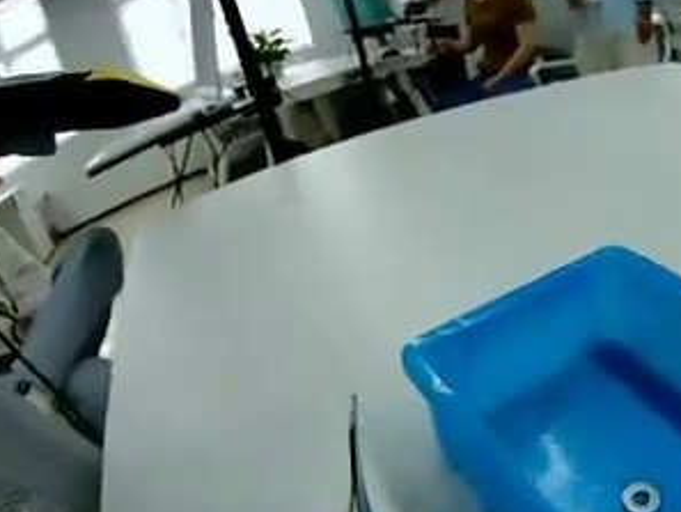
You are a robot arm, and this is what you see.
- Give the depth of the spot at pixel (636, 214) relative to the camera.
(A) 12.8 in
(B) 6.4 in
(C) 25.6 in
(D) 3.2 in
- A
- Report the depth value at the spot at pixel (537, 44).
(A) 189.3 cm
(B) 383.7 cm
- A
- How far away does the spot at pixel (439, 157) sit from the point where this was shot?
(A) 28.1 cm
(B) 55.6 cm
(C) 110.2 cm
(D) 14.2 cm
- B
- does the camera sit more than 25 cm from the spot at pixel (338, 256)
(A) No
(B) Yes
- B
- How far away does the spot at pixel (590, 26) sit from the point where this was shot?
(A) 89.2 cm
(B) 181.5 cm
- B
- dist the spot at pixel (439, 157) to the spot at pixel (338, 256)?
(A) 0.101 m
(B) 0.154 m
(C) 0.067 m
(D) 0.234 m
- D
